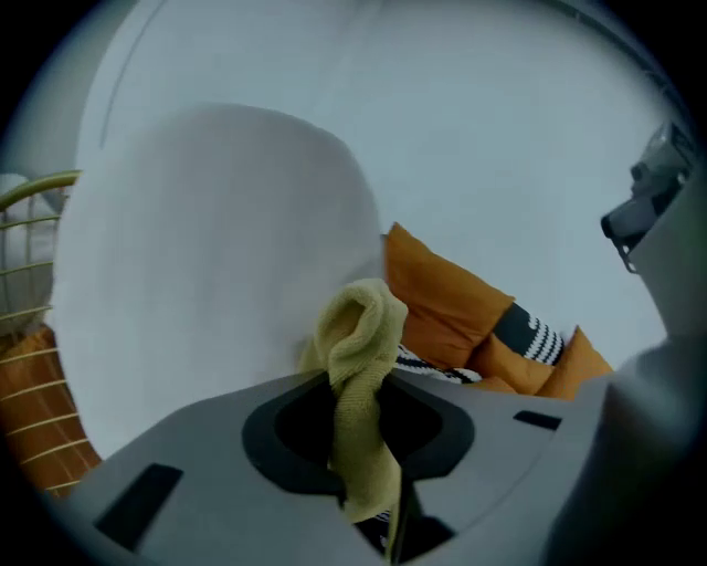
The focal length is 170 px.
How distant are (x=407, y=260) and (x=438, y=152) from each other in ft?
1.694

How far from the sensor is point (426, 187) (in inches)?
24.54

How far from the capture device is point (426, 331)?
0.507 m

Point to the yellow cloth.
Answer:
[360,364]

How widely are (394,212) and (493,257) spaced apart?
47.0 cm

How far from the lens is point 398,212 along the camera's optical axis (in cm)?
70.9

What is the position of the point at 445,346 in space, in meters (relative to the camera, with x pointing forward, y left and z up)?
(0.486, -0.303, -0.207)

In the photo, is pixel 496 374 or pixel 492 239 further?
pixel 492 239

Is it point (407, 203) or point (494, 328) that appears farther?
point (407, 203)

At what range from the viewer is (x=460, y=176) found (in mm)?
549

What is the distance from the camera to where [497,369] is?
42.5 centimetres

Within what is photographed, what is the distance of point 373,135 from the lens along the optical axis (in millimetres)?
651

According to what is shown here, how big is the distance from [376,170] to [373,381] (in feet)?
2.828

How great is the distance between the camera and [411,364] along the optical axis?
45.7 cm

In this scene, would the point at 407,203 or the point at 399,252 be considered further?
the point at 407,203

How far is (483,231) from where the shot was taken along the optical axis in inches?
22.41

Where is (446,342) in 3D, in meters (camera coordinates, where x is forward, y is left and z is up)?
(0.489, -0.307, -0.192)

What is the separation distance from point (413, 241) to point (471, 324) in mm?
349
